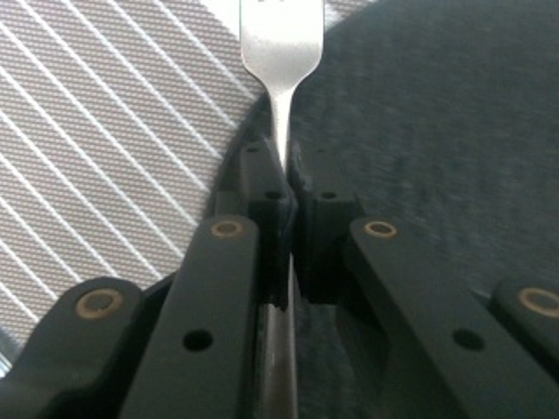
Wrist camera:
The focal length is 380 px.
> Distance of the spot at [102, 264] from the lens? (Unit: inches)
~6.0 in
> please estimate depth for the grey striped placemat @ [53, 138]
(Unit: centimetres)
~14.9 cm
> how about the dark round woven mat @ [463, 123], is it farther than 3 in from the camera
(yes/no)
Yes
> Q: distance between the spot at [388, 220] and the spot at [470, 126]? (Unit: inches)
~3.0 in
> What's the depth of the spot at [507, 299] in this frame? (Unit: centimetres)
~6.6 cm
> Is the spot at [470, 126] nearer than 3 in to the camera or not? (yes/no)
No
